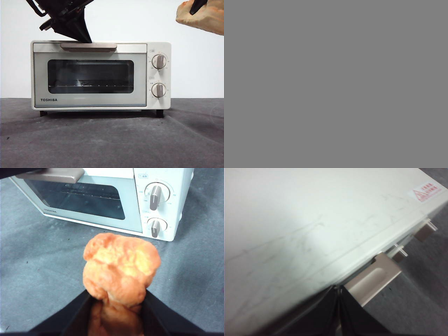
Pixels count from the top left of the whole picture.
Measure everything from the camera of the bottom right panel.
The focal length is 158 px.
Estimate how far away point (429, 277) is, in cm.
38.5
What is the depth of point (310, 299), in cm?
11.5
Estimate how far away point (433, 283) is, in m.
0.38
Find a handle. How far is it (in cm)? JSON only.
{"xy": [374, 281], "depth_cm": 13.9}
